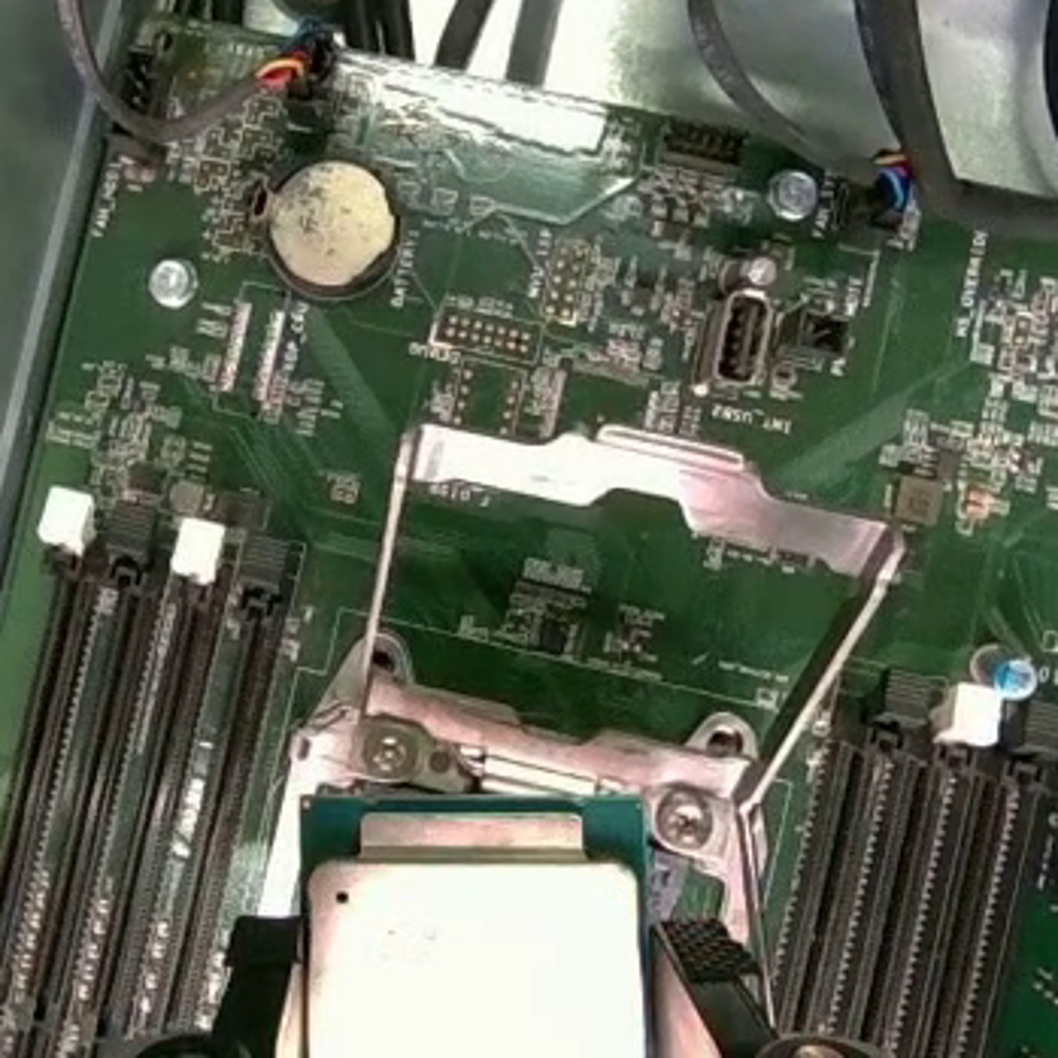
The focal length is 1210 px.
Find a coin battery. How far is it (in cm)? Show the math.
Pixel: (328, 228)
Endpoints: (279, 260), (387, 188)
Apparent span = sqrt((387 - 279)^2 + (260 - 188)^2) = 130 px
Real span: about 2.1 cm
Distance = focal length * real span / apparent span = 1210 * 2.1 / 130 = 19.5 cm
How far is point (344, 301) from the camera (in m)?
0.19
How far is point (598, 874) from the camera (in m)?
0.14
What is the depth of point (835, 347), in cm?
18.3
